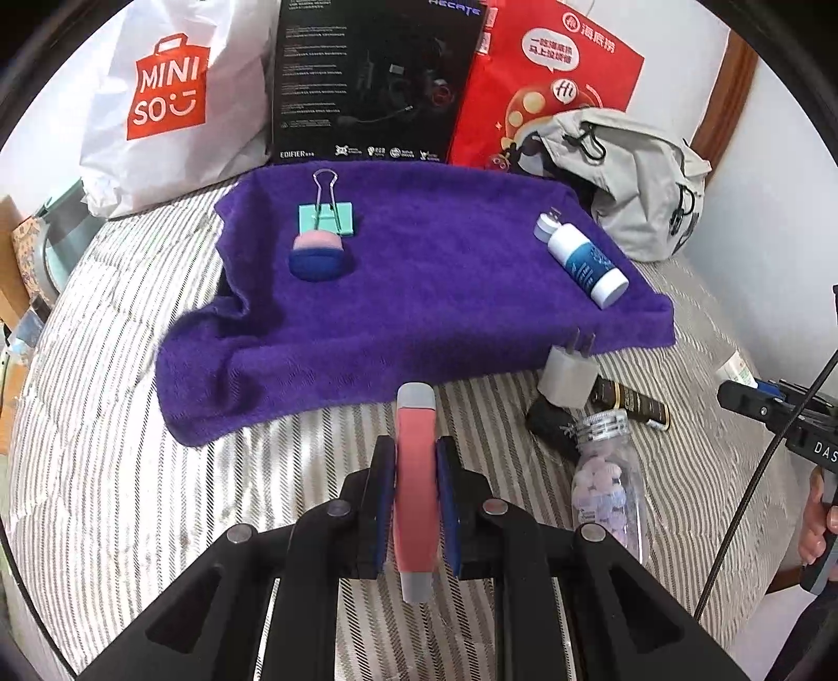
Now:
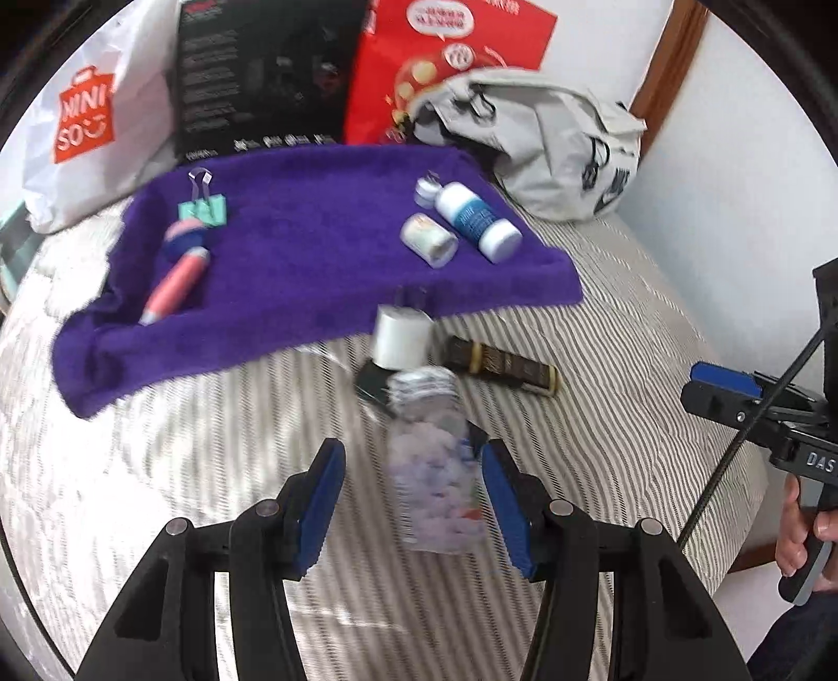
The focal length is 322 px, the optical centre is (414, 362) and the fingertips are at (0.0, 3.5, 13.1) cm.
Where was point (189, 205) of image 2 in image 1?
[312, 208]
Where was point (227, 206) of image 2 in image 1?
[353, 215]
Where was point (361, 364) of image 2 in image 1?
[529, 401]
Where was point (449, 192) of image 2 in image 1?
[564, 229]
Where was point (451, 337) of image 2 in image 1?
[596, 377]
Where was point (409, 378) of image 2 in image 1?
[598, 419]
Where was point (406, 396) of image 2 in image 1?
[600, 437]
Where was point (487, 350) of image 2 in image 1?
[624, 390]
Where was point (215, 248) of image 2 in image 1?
[348, 260]
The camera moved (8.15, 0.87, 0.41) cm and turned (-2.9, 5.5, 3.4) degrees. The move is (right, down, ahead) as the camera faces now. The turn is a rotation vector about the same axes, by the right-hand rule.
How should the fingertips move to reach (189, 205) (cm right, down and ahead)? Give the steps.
Match in image 1: (312, 208)
Lens distortion: too large to triangulate
Estimated depth ~ 19.7 cm
Right of the camera ~ -18.8 cm
Down from the camera ~ -13.2 cm
Offset = (right, down, depth) - fingertips = (-18.8, -13.2, 19.7) - (0.0, 3.5, 13.1) = (-18.8, -16.7, 6.6) cm
Between the fingers? no
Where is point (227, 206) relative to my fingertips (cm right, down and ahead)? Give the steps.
Match in image 1: (353, 215)
Lens distortion: too large to triangulate
Estimated depth ~ 23.0 cm
Right of the camera ~ -16.9 cm
Down from the camera ~ -14.1 cm
Offset = (right, down, depth) - fingertips = (-16.9, -14.1, 23.0) - (0.0, 3.5, 13.1) = (-16.9, -17.6, 9.9) cm
Between the fingers? no
